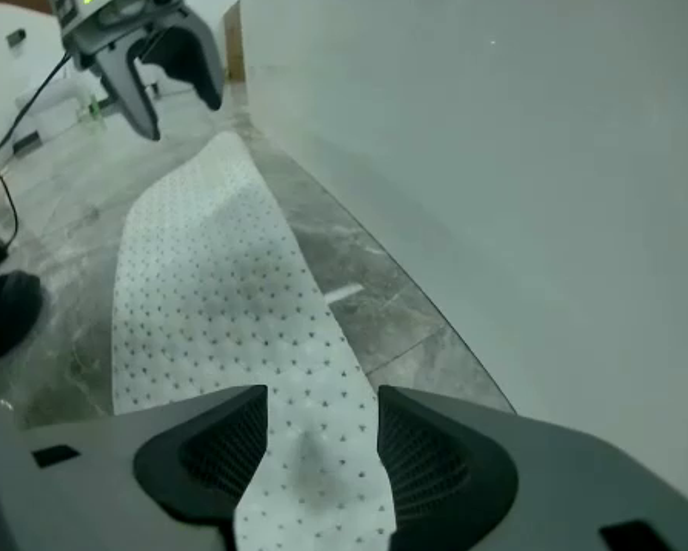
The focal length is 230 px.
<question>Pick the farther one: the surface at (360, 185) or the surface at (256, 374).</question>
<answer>surface at (360, 185)</answer>
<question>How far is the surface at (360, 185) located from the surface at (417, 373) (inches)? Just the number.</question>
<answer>8.7</answer>
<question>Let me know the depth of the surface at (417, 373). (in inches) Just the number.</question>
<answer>7.6</answer>
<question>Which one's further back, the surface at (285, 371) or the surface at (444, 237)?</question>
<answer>surface at (444, 237)</answer>
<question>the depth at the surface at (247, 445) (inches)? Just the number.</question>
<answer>3.0</answer>
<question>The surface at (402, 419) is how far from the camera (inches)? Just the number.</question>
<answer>3.1</answer>
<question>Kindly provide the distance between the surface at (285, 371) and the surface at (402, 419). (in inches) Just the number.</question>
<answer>4.7</answer>
